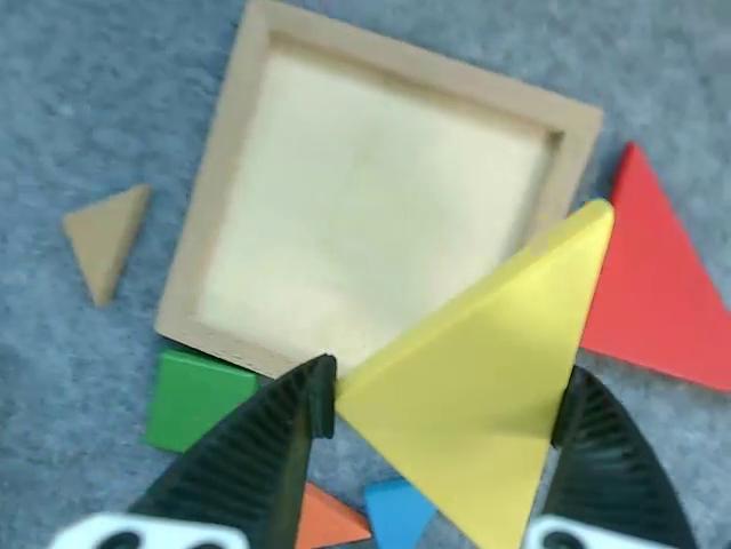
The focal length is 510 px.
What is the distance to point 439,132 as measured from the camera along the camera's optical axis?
17.4 cm

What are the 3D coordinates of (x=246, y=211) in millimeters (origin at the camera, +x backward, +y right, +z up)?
(-184, -47, 23)

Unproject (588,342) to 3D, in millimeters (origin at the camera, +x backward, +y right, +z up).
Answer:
(-170, 69, -22)

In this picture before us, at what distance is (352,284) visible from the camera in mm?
182

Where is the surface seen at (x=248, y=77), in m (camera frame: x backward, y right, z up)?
(-0.172, -0.043, 0.066)

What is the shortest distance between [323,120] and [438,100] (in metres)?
0.04

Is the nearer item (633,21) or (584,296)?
(584,296)

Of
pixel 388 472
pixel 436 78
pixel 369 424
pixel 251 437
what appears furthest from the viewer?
pixel 388 472

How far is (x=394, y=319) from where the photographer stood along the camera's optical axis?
0.18 m

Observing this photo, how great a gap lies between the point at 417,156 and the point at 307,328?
72mm

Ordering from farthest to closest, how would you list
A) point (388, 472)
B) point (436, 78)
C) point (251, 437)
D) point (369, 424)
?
point (388, 472) > point (436, 78) > point (369, 424) > point (251, 437)

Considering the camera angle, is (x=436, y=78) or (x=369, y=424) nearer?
(x=369, y=424)

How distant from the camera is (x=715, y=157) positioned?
0.551 feet

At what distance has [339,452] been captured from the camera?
7.47 inches

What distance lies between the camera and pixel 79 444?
0.650 ft

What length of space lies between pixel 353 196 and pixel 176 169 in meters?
0.07

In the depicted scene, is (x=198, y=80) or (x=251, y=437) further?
(x=198, y=80)

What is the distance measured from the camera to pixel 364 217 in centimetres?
17.9

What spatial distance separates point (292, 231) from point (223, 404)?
66 millimetres

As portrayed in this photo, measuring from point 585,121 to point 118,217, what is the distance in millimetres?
160

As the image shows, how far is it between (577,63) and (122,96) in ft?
0.52

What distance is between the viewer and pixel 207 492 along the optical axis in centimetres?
8.1

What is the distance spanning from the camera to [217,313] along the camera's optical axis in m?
0.19
